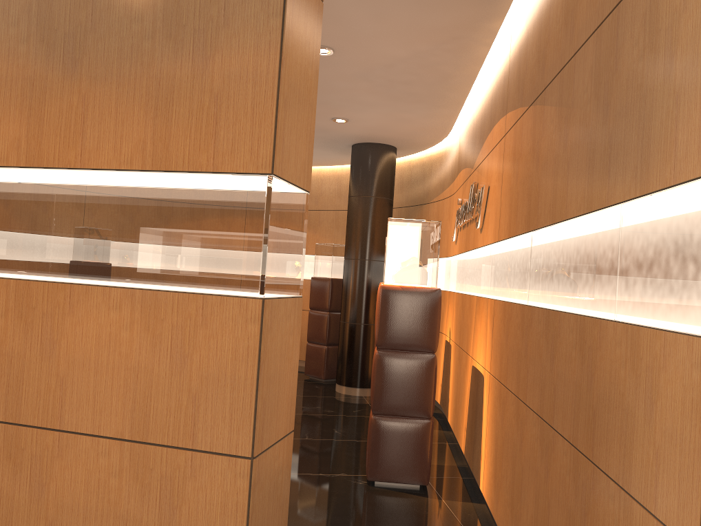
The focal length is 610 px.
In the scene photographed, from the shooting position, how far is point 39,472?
214cm

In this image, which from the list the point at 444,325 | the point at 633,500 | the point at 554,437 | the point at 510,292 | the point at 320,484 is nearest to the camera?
the point at 633,500

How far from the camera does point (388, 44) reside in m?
4.62

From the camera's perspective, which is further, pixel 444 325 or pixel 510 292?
pixel 444 325

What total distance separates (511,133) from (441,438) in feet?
10.8

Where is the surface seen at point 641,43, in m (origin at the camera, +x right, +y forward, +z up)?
(0.95, 1.99, 0.72)

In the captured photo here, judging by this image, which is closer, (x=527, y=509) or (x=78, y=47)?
(x=78, y=47)

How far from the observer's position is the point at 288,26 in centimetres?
203

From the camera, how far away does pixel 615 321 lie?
6.77 feet

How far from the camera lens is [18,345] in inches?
85.8

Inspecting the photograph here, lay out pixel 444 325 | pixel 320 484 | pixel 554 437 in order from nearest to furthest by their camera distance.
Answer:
pixel 554 437 < pixel 320 484 < pixel 444 325

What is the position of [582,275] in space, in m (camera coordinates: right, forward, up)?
(0.93, 2.43, -0.05)

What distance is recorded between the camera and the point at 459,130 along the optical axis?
7.11m

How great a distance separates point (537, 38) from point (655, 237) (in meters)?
2.07

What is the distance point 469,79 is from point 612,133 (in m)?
3.28

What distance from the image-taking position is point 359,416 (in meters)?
6.75

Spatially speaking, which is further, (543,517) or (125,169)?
(543,517)

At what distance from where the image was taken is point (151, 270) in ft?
6.81

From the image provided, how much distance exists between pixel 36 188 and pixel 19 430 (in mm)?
862

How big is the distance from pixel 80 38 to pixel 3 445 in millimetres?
1474

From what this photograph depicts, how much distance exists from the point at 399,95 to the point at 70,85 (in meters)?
4.10

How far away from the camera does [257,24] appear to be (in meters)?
2.01

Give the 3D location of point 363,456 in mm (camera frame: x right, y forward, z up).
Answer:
(116, 5272, -1668)
